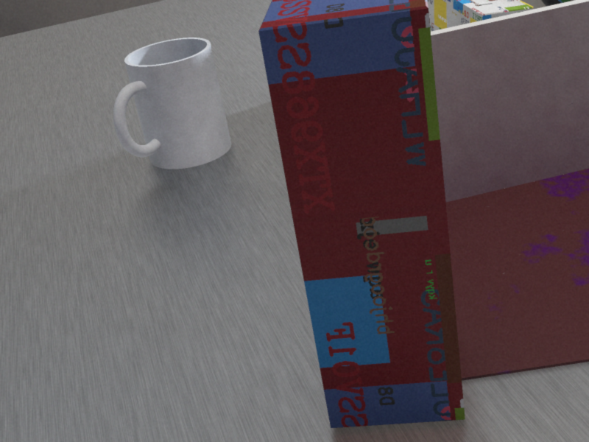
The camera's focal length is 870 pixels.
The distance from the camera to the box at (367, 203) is 36.4 centimetres.
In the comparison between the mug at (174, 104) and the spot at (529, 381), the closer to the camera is the spot at (529, 381).
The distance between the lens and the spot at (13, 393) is 49.4 centimetres.
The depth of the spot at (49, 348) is 53.0 centimetres.
